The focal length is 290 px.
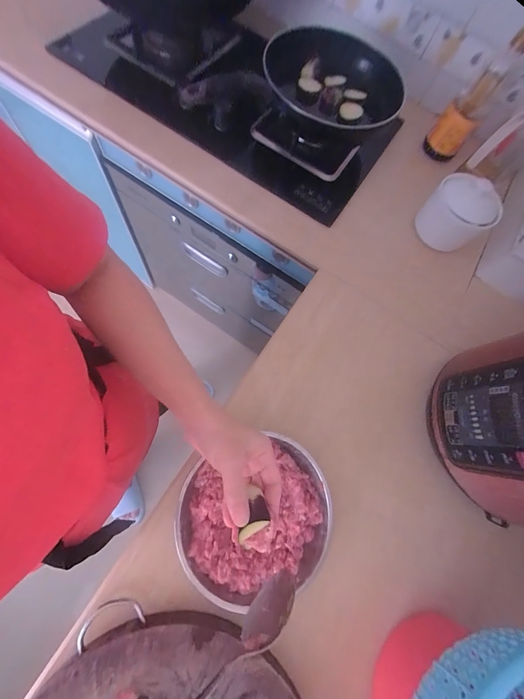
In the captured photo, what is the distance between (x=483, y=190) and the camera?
0.484 metres

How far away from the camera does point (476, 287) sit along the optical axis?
57.3cm

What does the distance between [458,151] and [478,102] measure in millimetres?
102

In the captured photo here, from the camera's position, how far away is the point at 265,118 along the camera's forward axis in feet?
2.046

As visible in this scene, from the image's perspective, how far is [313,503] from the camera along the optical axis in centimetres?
40.6

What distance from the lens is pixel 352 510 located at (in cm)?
43.1

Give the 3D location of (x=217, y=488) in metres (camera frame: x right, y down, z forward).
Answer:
(-0.060, 0.181, 0.387)

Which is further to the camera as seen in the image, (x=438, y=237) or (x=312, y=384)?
(x=438, y=237)

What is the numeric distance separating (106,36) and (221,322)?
812mm

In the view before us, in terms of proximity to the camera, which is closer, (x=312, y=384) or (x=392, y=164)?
(x=312, y=384)

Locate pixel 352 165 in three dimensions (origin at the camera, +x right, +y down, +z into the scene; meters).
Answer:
(0.199, -0.408, 0.614)

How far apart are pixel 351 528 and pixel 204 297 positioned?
32.88 inches

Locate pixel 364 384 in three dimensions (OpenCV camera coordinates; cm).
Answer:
(16.9, 5.6, 47.6)

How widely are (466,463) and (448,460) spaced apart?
3.9 cm

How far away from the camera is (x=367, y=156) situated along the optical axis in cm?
62.5

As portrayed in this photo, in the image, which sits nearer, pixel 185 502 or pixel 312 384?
pixel 185 502

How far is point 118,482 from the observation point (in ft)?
1.103

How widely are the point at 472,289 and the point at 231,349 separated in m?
0.864

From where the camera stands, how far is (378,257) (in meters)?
0.542

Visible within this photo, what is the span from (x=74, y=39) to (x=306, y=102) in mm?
543

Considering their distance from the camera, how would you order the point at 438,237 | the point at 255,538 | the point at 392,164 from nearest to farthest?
1. the point at 255,538
2. the point at 438,237
3. the point at 392,164

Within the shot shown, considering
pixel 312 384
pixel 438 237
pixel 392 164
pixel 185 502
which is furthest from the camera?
pixel 392 164

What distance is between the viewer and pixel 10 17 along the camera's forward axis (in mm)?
918
